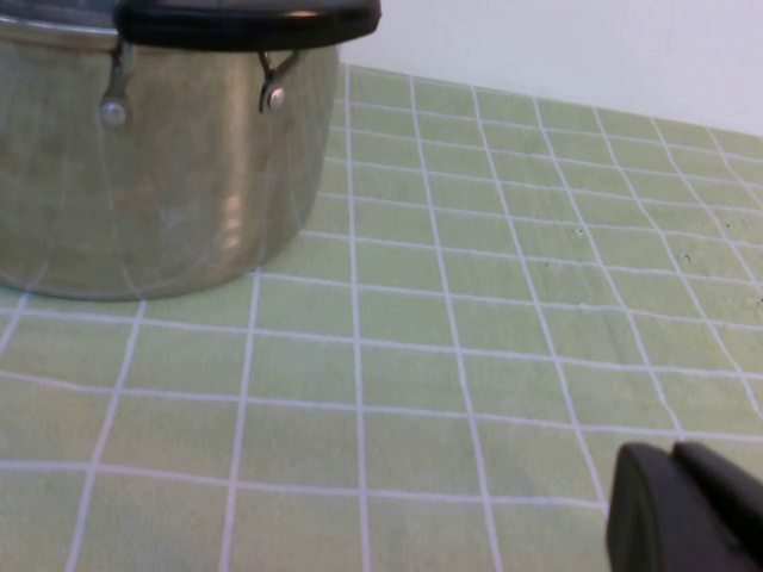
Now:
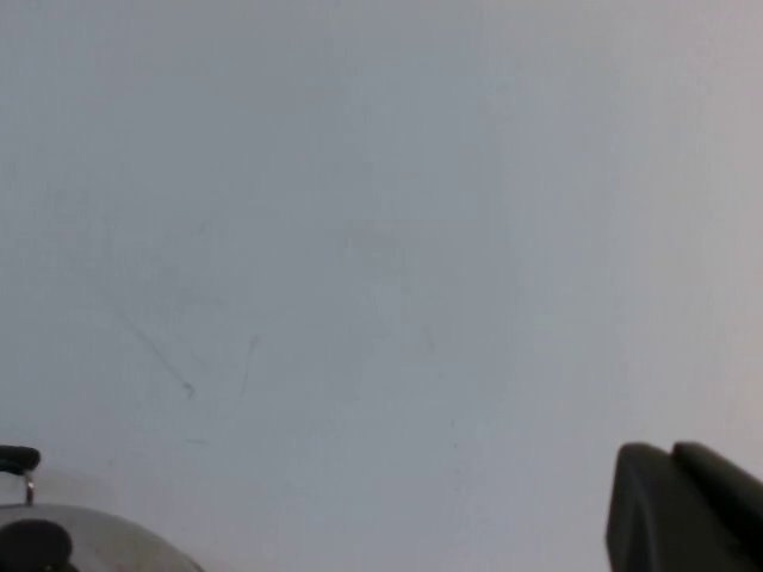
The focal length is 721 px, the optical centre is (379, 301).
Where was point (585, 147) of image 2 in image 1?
out of view
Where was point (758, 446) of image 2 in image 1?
out of view
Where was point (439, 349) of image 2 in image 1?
out of view
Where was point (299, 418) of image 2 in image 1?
out of view
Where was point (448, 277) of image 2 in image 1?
out of view
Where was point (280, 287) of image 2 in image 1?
out of view
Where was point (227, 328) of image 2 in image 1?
out of view
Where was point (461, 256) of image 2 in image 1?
out of view
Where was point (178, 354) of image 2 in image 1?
out of view
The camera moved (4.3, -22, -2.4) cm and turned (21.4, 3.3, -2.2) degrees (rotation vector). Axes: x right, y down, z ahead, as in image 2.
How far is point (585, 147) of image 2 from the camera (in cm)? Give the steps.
Same point in image 1: out of view, so can't triangulate
Depth by eye ≈ 49.4 cm
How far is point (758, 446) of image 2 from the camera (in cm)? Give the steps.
Same point in image 1: out of view, so can't triangulate
Depth by eye ≈ 53.5 cm
